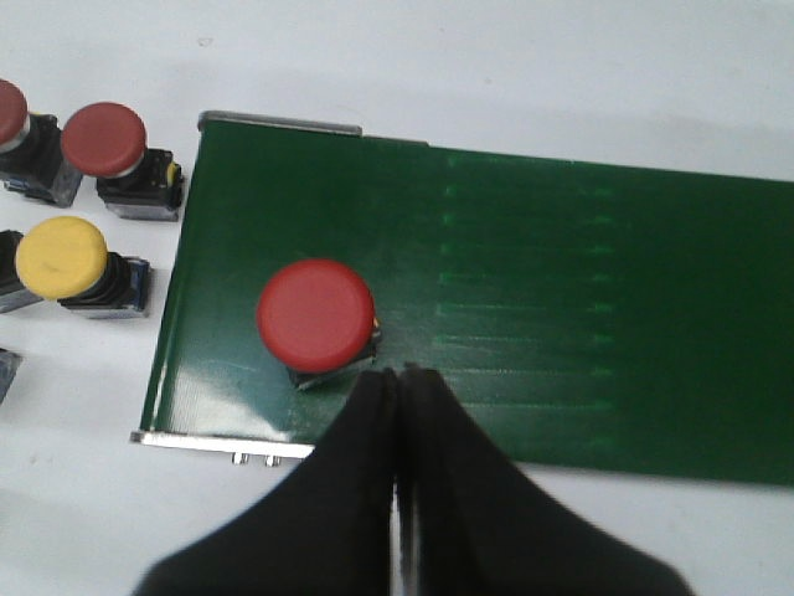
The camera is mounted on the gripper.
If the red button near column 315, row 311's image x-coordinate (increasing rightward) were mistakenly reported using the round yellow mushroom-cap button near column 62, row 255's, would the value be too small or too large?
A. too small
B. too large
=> A.
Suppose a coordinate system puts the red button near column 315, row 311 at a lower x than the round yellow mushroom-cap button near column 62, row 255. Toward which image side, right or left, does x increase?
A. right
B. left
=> B.
